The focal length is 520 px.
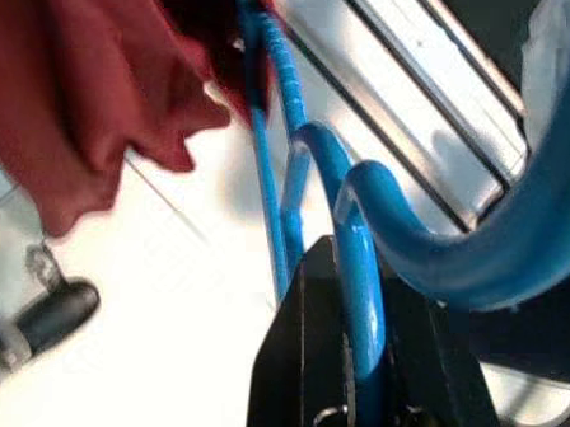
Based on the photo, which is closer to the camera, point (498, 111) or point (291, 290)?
point (291, 290)

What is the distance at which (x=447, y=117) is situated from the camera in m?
0.873

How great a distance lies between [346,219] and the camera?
74mm

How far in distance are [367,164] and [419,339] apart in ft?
0.082

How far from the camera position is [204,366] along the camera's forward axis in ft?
2.457

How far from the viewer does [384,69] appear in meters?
0.847

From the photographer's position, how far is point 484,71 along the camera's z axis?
2.952 feet

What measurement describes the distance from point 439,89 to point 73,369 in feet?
2.351

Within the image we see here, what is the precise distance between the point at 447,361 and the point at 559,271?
0.070 ft

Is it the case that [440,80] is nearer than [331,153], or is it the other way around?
[331,153]

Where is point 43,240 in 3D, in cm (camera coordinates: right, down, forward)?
(-32.0, 3.5, 69.4)

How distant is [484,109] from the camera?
895 mm

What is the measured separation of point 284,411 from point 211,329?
0.713 m

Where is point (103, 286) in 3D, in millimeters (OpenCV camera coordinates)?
(-248, 99, 717)

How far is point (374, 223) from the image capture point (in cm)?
6.2

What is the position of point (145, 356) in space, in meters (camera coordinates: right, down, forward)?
(-0.193, 0.198, 0.729)

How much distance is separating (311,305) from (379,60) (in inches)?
32.86

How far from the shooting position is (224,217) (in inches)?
30.15

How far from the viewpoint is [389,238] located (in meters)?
0.060

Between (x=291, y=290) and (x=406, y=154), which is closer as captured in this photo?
(x=291, y=290)
